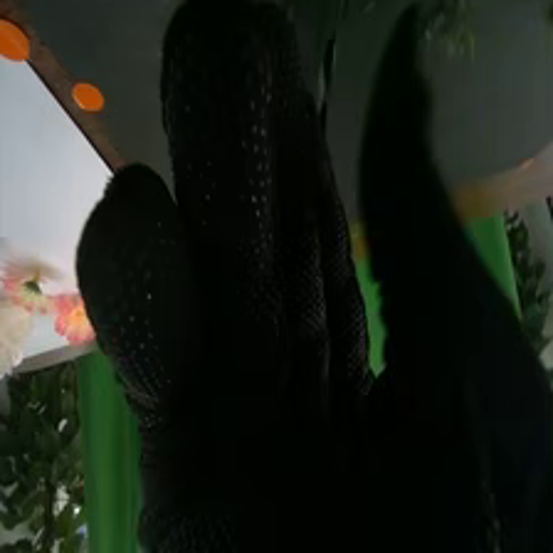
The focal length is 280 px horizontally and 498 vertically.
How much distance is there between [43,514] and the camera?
246.3cm

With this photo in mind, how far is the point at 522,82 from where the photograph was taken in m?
0.23

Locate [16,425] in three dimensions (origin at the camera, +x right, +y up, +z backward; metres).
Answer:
(-2.310, -0.747, -2.433)

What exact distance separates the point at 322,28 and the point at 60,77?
13.1cm

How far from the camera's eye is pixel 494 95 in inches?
8.95

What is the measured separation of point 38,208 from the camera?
0.616 ft

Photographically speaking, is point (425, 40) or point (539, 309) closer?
point (425, 40)

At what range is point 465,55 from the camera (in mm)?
187

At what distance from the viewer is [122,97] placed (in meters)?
0.14

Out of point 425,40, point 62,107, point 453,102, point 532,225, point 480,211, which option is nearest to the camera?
point 62,107

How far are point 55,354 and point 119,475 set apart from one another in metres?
1.02

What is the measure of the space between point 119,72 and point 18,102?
48 millimetres

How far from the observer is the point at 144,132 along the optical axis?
16.5 cm

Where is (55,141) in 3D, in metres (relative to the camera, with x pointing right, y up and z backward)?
(-0.124, 0.042, -0.154)

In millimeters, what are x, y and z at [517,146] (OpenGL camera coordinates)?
(265, 80, -308)

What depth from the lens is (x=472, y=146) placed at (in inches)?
11.16

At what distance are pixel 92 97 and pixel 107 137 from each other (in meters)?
0.02

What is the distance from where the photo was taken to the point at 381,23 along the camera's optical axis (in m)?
0.16

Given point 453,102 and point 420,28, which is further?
point 453,102

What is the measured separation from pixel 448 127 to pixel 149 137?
0.24 meters

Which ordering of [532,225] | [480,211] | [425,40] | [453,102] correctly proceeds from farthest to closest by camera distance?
[532,225]
[480,211]
[453,102]
[425,40]

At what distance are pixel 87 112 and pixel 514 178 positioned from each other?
0.48m

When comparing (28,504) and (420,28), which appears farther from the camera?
(28,504)
